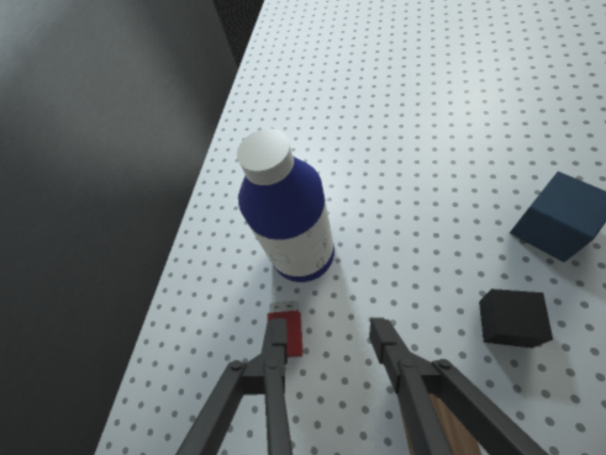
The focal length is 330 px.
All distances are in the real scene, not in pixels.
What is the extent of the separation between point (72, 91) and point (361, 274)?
20.53 inches

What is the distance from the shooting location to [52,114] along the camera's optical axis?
18.20 inches

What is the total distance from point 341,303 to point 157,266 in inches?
22.80

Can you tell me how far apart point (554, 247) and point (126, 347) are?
0.701 meters

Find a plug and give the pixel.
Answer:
[293, 324]

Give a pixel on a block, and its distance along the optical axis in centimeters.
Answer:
[565,216], 23.8 centimeters

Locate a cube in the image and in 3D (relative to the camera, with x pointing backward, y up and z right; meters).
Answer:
(515, 318), at (-0.221, -0.057, 0.132)

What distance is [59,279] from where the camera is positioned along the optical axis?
491 millimetres

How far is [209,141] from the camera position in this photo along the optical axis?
0.914 m

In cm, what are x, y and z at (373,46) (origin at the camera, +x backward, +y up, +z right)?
(-42.0, 22.4, 8.5)

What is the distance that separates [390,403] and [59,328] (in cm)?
51.6

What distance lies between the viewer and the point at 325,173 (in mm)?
337

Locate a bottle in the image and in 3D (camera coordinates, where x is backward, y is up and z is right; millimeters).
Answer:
[285,206], at (-196, 12, -11)

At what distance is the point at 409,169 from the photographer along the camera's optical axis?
324 mm

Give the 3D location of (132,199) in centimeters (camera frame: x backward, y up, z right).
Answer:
(-63.5, 5.6, -33.9)

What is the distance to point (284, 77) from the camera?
422 mm

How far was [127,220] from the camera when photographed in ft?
2.054

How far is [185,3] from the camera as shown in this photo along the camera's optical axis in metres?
0.764
